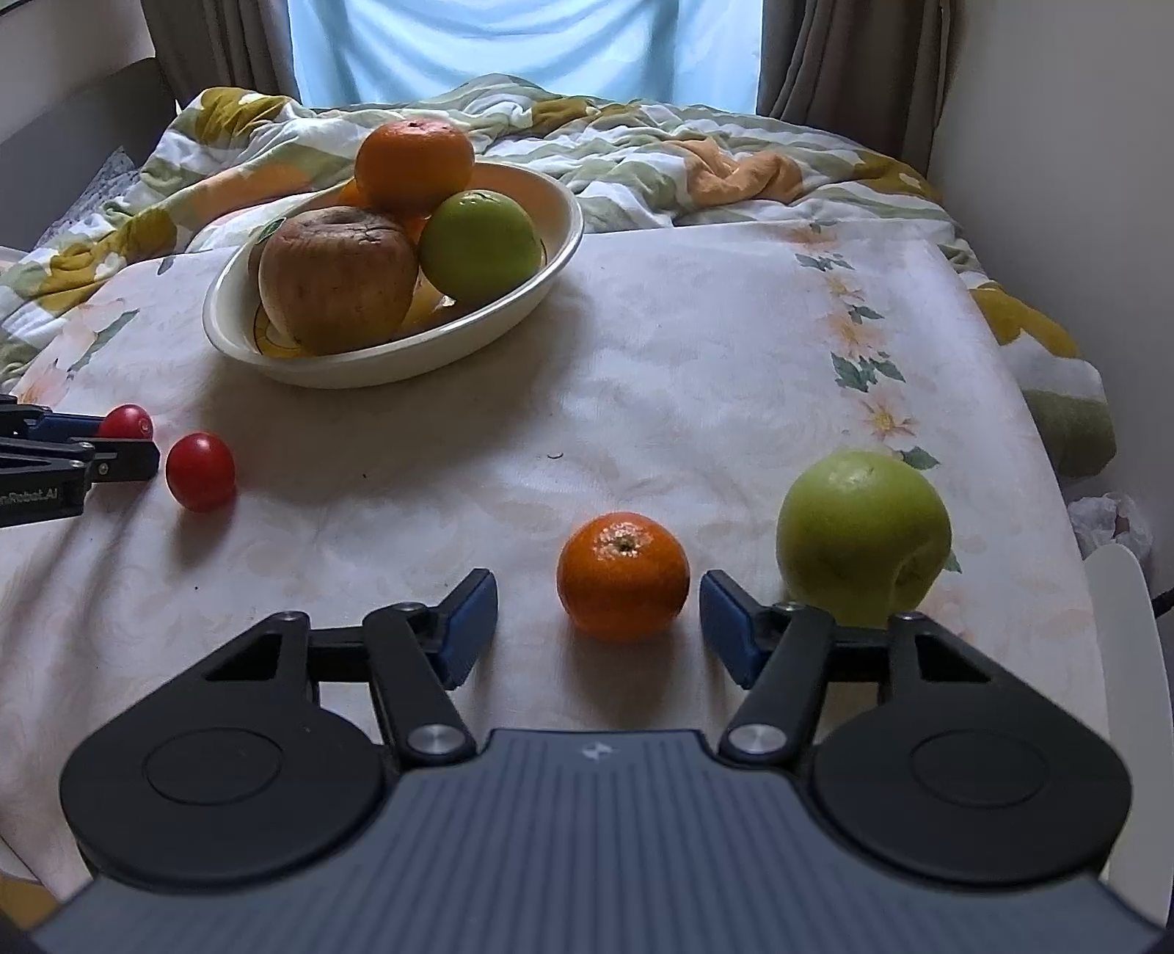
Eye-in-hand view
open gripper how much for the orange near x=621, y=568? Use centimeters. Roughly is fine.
4 cm

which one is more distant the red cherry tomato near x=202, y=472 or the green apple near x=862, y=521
the red cherry tomato

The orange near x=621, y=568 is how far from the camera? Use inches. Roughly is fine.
5 in

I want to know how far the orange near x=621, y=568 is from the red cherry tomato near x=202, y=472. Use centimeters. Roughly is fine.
16 cm

